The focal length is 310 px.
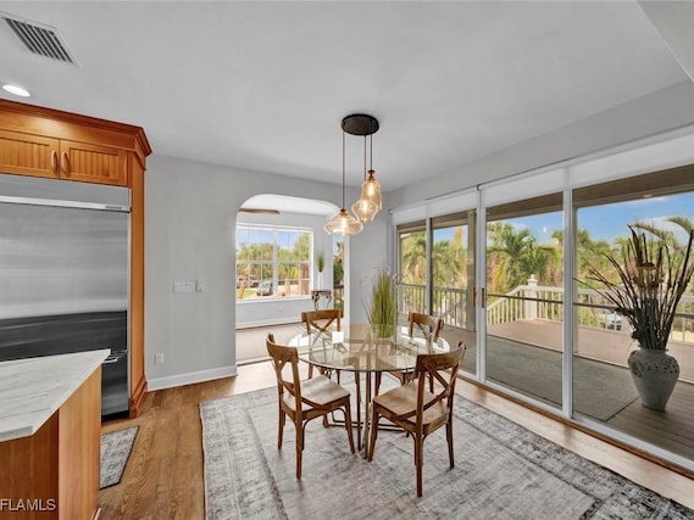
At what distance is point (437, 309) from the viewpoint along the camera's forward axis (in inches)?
166

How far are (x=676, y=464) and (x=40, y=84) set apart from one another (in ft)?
16.4

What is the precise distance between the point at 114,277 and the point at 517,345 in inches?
155

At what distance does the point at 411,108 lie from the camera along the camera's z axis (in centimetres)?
232

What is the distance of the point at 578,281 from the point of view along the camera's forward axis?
256cm

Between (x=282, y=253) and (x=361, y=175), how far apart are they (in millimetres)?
3753

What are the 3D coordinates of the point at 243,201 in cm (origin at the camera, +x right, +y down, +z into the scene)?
(-128, -73, 391)

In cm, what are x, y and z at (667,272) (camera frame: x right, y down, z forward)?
(228, 9, 206)

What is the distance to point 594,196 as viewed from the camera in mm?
2462

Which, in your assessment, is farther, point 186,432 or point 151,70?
point 186,432

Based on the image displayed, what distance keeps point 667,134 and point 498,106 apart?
1.12 meters

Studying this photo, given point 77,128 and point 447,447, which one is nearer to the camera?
point 447,447

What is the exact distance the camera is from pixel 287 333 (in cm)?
605

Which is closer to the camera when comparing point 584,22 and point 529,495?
point 584,22

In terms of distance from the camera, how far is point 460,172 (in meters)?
3.67

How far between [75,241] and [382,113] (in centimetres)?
267

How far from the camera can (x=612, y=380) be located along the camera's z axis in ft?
7.99

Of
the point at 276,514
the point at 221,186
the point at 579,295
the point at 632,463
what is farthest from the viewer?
the point at 221,186

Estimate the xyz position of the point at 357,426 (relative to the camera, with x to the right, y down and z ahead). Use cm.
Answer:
(9, 123, 227)

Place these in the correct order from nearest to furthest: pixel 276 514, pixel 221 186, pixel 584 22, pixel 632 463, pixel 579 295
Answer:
pixel 584 22 < pixel 276 514 < pixel 632 463 < pixel 579 295 < pixel 221 186

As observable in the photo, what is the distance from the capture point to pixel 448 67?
5.92 feet

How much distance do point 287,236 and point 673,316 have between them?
6582 millimetres

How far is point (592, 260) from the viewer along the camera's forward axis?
2.48m
